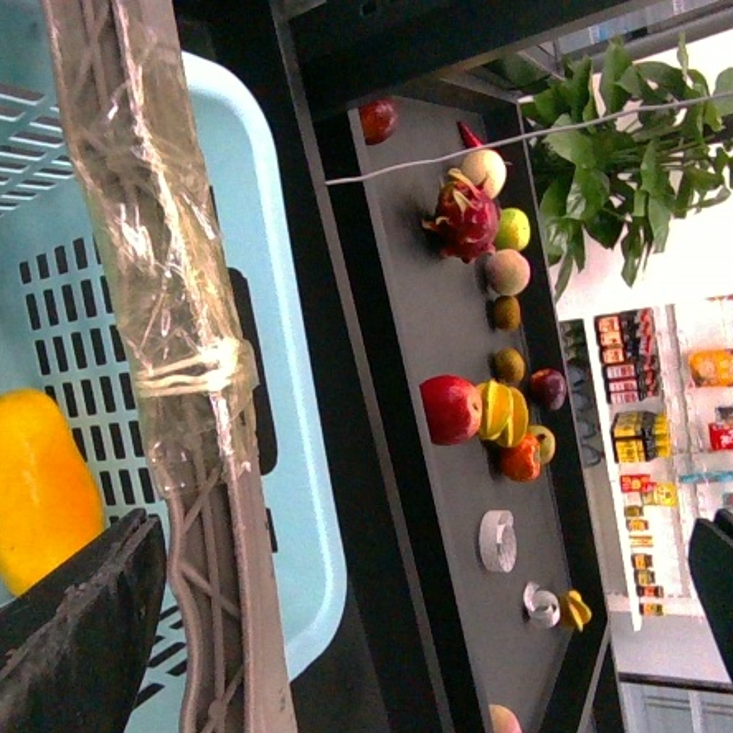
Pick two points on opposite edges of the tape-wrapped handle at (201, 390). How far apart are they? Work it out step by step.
Actual size ~ 2.0 cm
Edges: (138, 403), (253, 381)
Apparent size = sqrt((253 - 138)**2 + (403 - 381)**2) = 117 px
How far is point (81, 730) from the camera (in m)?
0.079
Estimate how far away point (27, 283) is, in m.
0.388
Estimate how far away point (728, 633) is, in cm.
9.2
